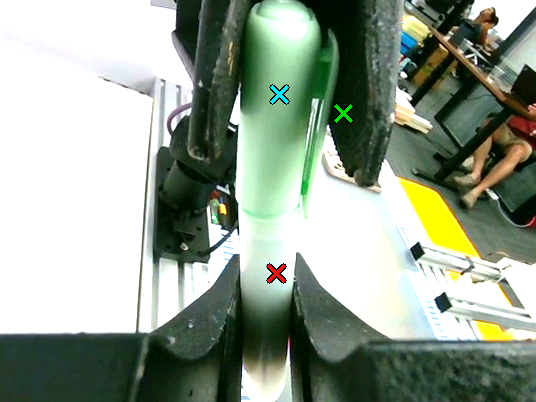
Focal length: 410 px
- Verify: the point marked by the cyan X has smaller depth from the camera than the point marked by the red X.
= yep
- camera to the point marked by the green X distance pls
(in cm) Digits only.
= 7.7
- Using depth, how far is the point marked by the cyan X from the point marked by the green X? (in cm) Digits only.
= 1.2
